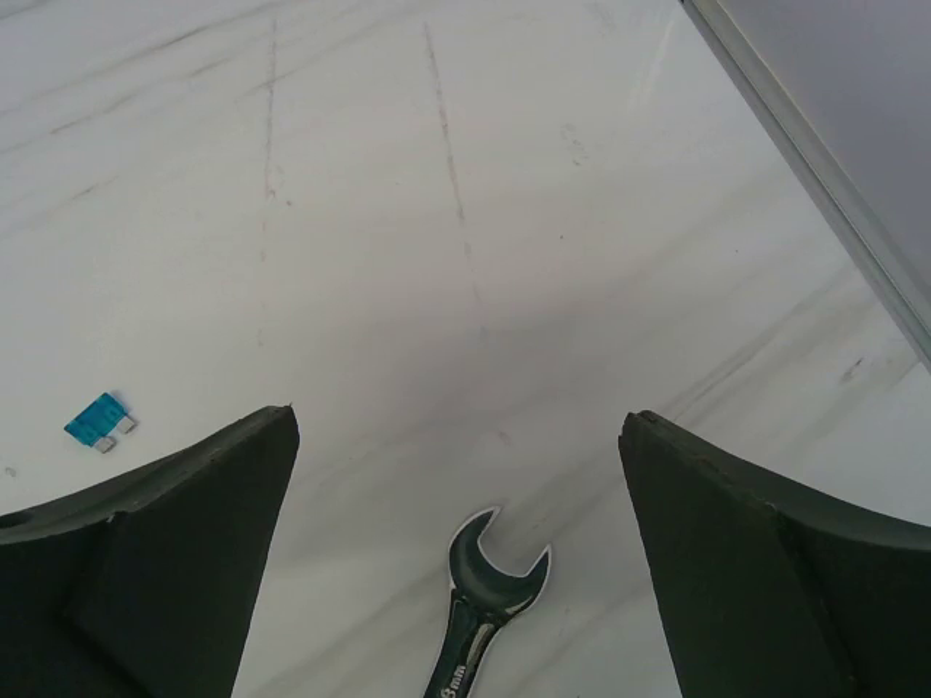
Where along the depth axis is the small blue fuse at (105,415), counting from the camera? 21.6 centimetres
My fingers vs the small blue fuse at (105,415): how far apart, left to right? left by 13.3 centimetres
